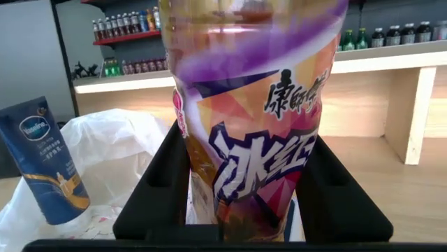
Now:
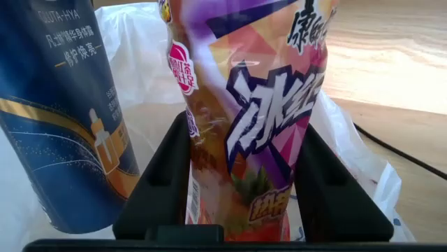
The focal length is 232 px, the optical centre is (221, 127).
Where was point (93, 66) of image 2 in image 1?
[59, 155]
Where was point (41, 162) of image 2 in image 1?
[39, 193]
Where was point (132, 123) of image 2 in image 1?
[95, 173]
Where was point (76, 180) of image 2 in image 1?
[53, 199]
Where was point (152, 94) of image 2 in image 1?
[106, 156]
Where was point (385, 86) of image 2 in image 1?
hidden
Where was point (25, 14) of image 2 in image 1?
[32, 148]
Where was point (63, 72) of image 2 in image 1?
[45, 161]
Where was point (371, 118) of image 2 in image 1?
hidden
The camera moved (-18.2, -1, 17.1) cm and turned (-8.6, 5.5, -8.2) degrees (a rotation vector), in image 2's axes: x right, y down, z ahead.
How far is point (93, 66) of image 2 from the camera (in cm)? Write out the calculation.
Same point in image 1: (59, 155)
Lens distortion: small
Corrected for the turn = (59, 155) rotated by (8.6, -5.5, 8.2) degrees = (23, 94)
Disparity in x = 23 - 93 = -70 px
Pixels from centre = 23 - 221 = -198 px
Depth = (focal length * move right - pixels from centre * move ahead) / disparity = (232 * (-18.2) - (-198) * 17.1) / (-70) = (-4222.4 - (-3385.8)) / (-70) = -836.6 / (-70) = 12.0 cm
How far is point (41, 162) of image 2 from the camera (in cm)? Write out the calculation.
Same point in image 1: (39, 193)
Lens distortion: small
Corrected for the turn = (39, 193) rotated by (8.6, -5.5, 8.2) degrees = (-1, 131)
Disparity in x = -1 - 41 = -42 px
Pixels from centre = -1 - 221 = -222 px
Depth = (focal length * move right - pixels from centre * move ahead) / disparity = (232 * (-18.2) - (-222) * 17.1) / (-42) = (-4222.4 - (-3796.2)) / (-42) = -426.2 / (-42) = 10.1 cm
